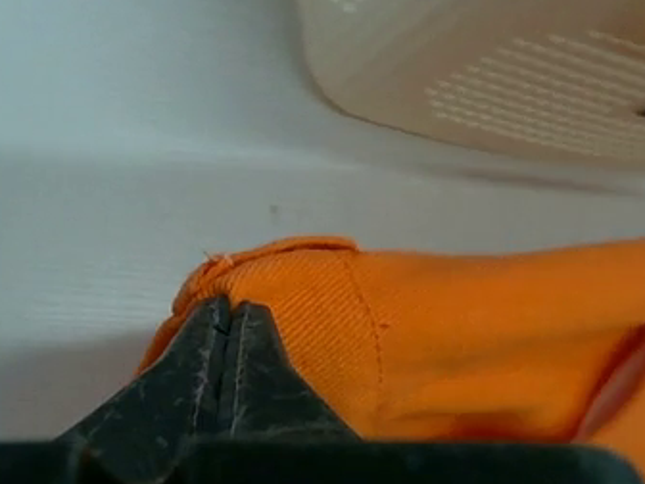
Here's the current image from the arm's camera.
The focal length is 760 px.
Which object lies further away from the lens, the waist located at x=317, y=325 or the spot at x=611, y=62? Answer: spot at x=611, y=62
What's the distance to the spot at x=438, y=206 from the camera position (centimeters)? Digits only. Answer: 43.4
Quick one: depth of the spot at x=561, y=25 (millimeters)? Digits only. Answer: 302
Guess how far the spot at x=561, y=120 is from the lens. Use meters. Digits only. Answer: 0.391
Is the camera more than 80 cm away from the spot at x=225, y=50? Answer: no
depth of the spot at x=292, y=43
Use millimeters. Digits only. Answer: 409
